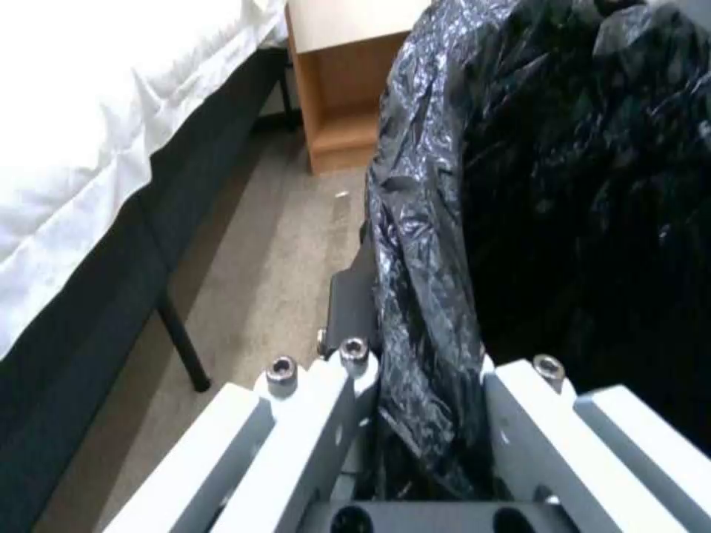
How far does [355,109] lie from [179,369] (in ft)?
2.912

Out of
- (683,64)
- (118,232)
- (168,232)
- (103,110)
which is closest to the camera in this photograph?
(683,64)

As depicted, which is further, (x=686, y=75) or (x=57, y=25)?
(x=57, y=25)

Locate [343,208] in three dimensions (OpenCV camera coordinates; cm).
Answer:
(-3.0, -12.0, 102.5)

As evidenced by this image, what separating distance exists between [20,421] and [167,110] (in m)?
0.312

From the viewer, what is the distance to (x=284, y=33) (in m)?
1.026

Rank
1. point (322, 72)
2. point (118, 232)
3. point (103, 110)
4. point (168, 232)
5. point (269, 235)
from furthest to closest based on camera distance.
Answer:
point (322, 72)
point (269, 235)
point (168, 232)
point (118, 232)
point (103, 110)

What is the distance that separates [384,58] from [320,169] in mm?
391

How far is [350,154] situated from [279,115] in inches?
19.54

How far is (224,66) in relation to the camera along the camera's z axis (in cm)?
67.6

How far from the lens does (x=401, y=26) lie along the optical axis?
3.193ft

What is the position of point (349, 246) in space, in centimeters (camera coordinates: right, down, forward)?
(-1.0, -3.4, 90.5)

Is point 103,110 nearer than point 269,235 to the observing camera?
Yes

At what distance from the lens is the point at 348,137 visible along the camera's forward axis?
1.167 metres

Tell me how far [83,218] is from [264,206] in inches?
29.72

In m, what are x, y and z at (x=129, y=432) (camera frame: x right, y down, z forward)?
(-0.401, 0.225, 0.640)

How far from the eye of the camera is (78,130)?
1.108 feet

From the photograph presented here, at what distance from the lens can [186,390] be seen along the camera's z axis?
68.6 cm

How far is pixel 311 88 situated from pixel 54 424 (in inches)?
38.51

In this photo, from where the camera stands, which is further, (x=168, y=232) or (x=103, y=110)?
(x=168, y=232)

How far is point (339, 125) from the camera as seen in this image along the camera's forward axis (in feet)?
4.056

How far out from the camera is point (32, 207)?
0.959ft

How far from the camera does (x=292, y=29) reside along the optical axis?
98.7 cm
